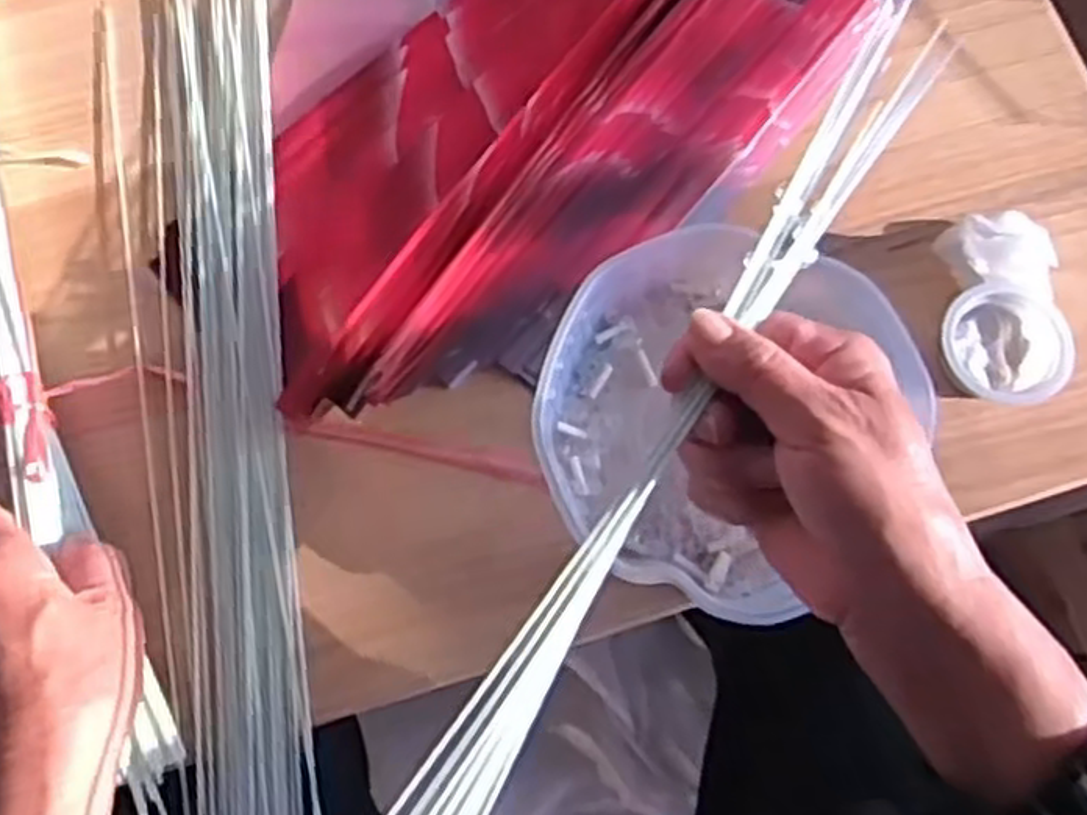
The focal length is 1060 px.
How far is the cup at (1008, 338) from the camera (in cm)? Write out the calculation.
Edges: (940, 345), (1076, 346)
Physical size ≈ 6.1 cm
Apparent size = sqrt((1076 - 940)^2 + (346 - 345)^2) = 136 px
Depth = focal length * physical size / apparent size = 1060 * 6.1 / 136 = 47.5 cm
